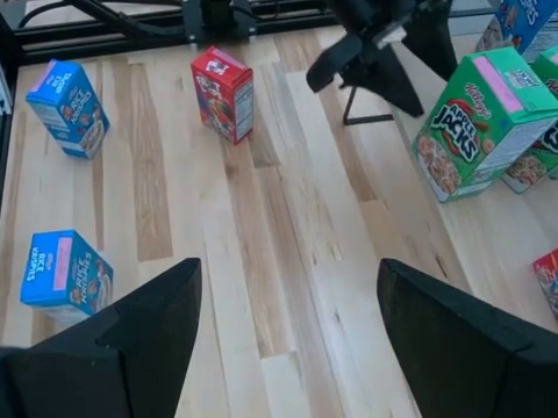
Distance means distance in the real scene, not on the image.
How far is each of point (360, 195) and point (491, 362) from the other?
0.500 meters

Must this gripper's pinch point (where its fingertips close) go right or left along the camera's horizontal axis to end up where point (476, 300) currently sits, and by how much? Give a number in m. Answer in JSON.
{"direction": "right", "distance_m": 0.037}

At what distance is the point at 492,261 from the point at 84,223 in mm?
493

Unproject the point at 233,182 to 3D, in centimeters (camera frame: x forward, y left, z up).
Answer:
(55.3, 6.8, 3.9)

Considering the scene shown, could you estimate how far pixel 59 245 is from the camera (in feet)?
1.189

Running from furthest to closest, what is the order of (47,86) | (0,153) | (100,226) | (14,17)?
1. (14,17)
2. (0,153)
3. (100,226)
4. (47,86)

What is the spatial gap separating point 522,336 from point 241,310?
1.393ft

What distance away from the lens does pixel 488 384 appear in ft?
0.212

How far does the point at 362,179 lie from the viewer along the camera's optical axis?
1.864 ft

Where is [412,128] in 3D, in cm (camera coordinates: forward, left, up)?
(42.3, -14.6, 8.9)

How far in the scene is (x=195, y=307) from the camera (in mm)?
96

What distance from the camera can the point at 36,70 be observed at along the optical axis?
0.636 meters

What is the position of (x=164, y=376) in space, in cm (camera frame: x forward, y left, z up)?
(7.5, 2.3, -3.4)

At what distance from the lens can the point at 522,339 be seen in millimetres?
64

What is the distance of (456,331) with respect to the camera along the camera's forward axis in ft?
0.238

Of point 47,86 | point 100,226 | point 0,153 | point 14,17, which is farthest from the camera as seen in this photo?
point 14,17

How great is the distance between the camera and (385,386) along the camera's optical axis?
43.6cm

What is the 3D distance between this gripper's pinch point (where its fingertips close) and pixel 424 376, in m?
0.042

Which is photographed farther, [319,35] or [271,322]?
[319,35]

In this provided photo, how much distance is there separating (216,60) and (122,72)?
24.7cm

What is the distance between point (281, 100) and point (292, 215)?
0.216 m

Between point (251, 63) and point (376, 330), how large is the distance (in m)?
0.487

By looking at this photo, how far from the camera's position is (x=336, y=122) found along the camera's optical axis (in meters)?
0.616

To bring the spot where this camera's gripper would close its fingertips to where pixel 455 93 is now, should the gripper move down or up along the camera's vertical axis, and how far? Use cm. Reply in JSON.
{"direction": "up", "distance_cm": 11.7}

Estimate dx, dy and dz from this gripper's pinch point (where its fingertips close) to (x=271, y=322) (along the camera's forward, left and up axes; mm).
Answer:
(353, 14, -120)

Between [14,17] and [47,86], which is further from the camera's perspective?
[14,17]

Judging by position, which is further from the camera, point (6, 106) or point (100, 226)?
point (6, 106)
